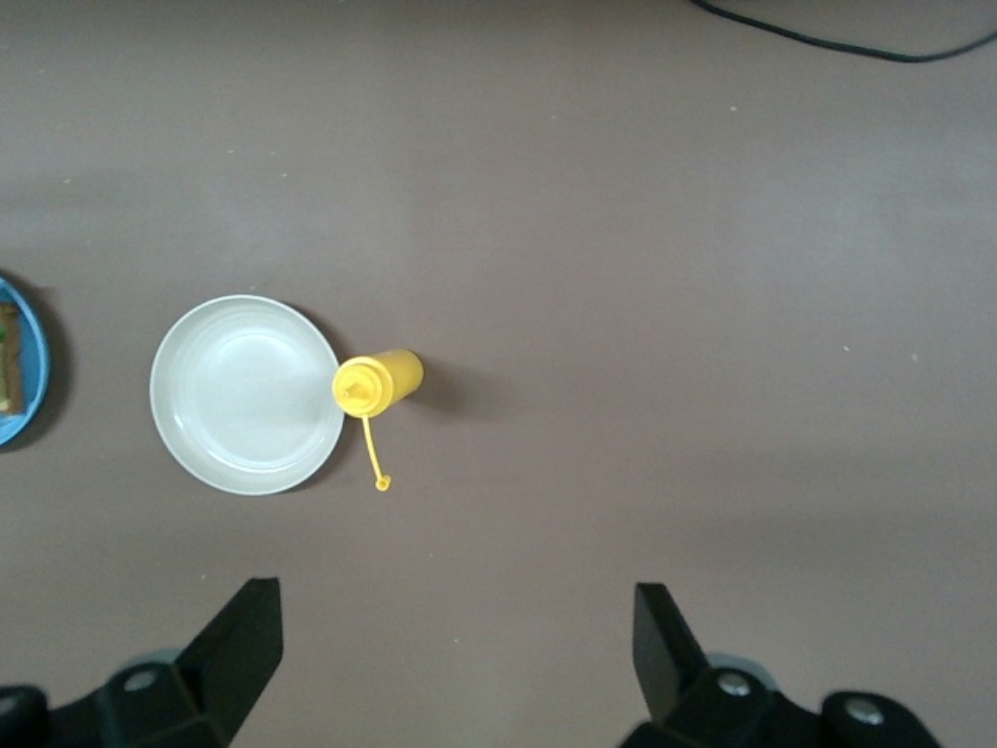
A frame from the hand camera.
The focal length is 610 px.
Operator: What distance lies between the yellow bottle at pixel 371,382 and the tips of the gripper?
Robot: Around 31.0 centimeters
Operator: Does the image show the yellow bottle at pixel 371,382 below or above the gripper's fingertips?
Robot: Above
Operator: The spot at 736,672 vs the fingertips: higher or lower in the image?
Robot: Lower
